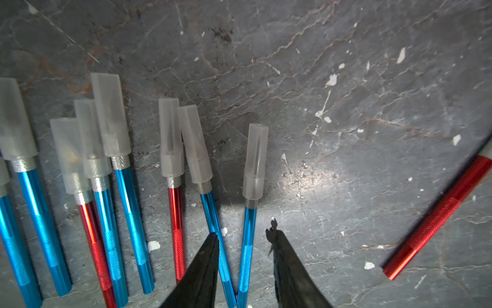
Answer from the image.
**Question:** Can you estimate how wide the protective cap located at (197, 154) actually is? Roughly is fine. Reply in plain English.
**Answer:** In reality, the protective cap located at (197, 154) is 0.01 m wide.

